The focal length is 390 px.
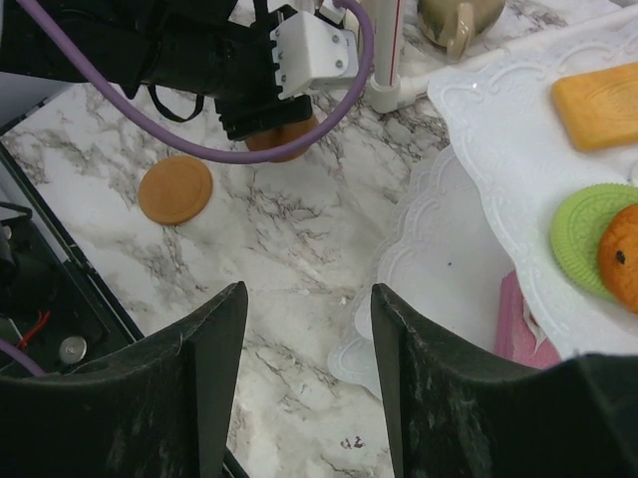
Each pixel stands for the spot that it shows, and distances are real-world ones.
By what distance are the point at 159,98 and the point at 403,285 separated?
16.93 inches

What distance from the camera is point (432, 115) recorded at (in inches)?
18.51

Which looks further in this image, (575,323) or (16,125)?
(16,125)

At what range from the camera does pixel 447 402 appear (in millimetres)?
57

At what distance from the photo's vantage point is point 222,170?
1.538 feet

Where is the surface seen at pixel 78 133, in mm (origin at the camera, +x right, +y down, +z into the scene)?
(-321, -142, 509)

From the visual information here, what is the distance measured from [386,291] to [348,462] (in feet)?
0.928

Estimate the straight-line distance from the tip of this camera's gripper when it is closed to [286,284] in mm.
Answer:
267

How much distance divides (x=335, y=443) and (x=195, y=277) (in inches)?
8.69

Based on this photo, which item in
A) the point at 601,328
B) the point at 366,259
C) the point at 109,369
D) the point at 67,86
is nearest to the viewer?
the point at 109,369

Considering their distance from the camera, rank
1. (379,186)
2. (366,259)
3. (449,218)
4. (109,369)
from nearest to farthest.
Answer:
(109,369) < (449,218) < (366,259) < (379,186)

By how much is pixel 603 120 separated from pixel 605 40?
40mm

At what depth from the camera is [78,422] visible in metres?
0.050

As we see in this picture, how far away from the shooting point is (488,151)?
15.6 centimetres

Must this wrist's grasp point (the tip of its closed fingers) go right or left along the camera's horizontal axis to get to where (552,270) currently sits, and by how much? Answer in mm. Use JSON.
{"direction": "right", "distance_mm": 88}

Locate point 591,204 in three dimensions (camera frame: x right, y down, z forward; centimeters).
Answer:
(9.7, -1.3, 14.0)

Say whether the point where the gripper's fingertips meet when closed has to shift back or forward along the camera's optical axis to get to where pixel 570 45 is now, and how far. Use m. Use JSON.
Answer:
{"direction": "forward", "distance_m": 0.020}

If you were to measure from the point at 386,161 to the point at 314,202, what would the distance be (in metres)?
0.096

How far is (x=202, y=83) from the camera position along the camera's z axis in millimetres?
309

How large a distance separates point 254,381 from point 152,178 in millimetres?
268

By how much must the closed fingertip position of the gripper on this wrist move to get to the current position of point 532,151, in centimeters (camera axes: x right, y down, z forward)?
(9.2, -5.6, 0.9)

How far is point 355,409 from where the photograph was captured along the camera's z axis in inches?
14.39

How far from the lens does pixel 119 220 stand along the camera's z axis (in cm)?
45.9

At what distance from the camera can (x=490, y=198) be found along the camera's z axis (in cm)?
14.7

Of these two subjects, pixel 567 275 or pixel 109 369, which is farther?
pixel 567 275

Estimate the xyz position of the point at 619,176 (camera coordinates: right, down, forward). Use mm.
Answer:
(116, -26, 151)

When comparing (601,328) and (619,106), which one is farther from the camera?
(619,106)
